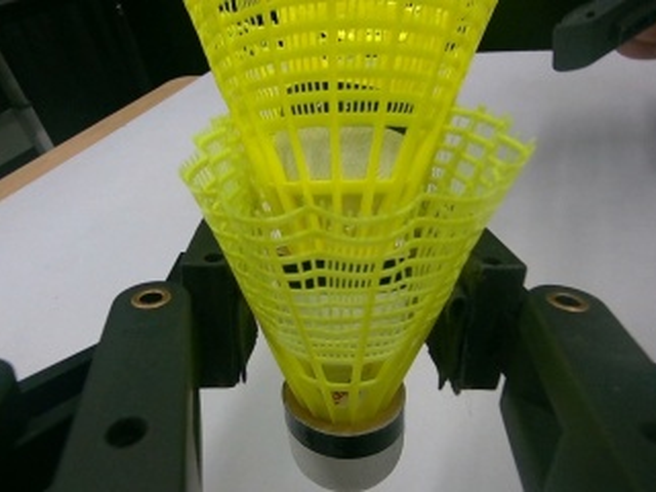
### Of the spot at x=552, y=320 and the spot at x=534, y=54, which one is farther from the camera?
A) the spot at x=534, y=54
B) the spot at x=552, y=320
A)

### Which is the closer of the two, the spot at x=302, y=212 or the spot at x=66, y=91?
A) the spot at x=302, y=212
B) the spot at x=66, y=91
A)

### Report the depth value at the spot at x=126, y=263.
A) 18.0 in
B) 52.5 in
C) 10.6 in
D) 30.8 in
C)

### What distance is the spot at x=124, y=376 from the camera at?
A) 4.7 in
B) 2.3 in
B)

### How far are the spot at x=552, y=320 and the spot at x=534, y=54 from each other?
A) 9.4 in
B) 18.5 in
B)

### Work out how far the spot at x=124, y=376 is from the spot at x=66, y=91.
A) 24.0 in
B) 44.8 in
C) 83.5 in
C)

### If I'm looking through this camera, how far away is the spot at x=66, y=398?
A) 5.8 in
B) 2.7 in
B)

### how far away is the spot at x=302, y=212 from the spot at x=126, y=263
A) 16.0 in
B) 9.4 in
B)

